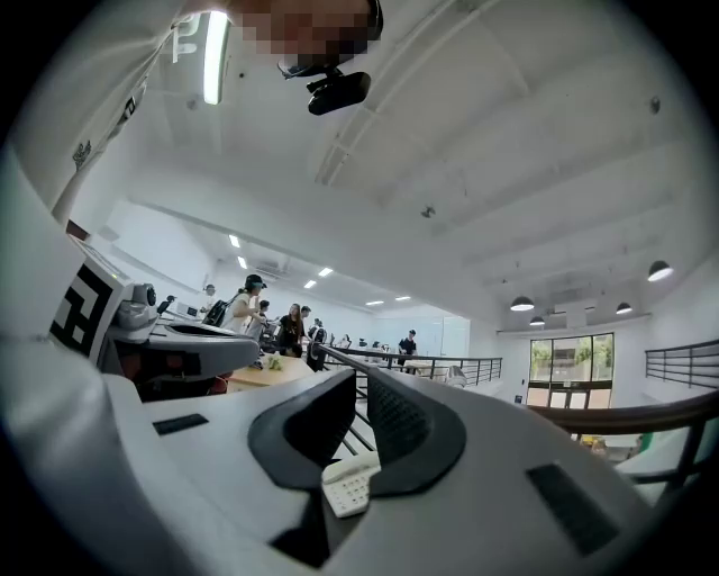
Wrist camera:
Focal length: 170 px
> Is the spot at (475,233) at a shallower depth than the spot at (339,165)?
No
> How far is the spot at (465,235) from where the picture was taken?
3.28 m
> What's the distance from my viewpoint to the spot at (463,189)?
2.33 m
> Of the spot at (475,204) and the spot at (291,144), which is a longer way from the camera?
The spot at (475,204)
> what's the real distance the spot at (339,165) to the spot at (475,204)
2.40 m
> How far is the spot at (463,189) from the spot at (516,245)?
2.01 m
